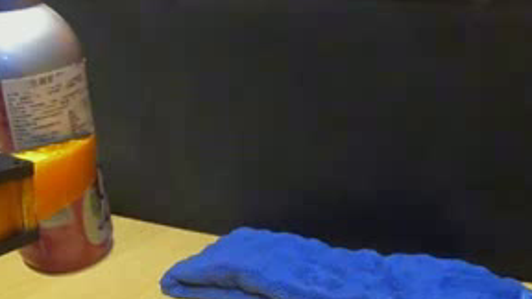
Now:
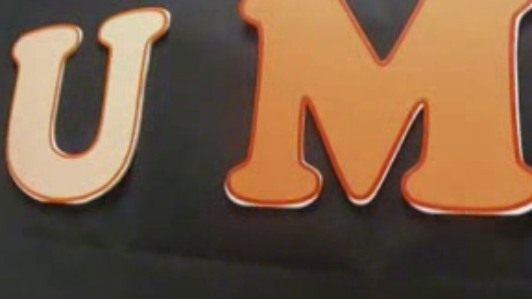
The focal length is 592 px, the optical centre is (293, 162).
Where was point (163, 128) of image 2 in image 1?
out of view
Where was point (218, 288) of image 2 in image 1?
[301, 35]
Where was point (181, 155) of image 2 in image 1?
out of view
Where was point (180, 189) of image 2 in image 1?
out of view
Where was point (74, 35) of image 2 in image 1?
out of view
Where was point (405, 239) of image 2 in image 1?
out of view
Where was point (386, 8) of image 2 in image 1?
out of view
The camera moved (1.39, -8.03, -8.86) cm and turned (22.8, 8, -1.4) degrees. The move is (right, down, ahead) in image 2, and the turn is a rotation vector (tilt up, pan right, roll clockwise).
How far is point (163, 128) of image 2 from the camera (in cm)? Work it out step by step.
Same point in image 1: out of view, so can't triangulate
Estimated depth ≈ 78.3 cm
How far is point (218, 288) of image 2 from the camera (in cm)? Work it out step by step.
Same point in image 1: (301, 35)
Lens distortion: too large to triangulate
Estimated depth ≈ 70.7 cm
